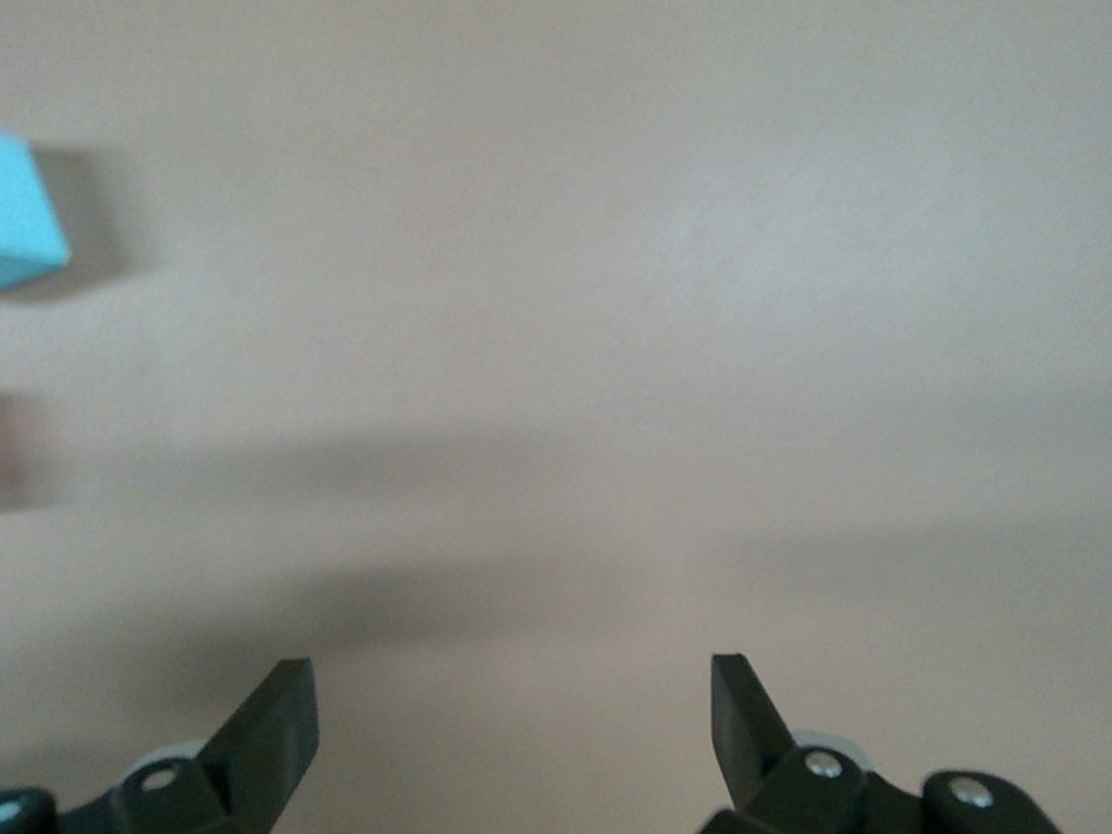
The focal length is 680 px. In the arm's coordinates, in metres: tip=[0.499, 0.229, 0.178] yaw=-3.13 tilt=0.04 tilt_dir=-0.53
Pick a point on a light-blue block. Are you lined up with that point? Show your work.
Light-blue block: pixel (32, 242)
Spot straight below the gripper: (549, 503)
Gap right in the image ≈ -0.237 m
Gap up in the image ≈ 0.130 m
Image right, in the arm's axes = (cos(yaw), sin(yaw)) = (cos(-3.13), sin(-3.13)) = (-1.000, -0.012)
Image up, in the arm's axes = (-sin(yaw), cos(yaw)) = (0.012, -1.000)
Move = gap right * image right + gap up * image up = -0.237 * (-1.000, -0.012) + 0.130 * (0.012, -1.000) = (0.239, -0.127) m
Target = tip + move = (0.499, 0.229) + (0.239, -0.127) = (0.738, 0.102) m
Length of the move = sqrt(0.239^2 + (-0.127)^2) = 0.271 m
Lined up (within 0.02 m)? 0.271 >= 0.02, so no
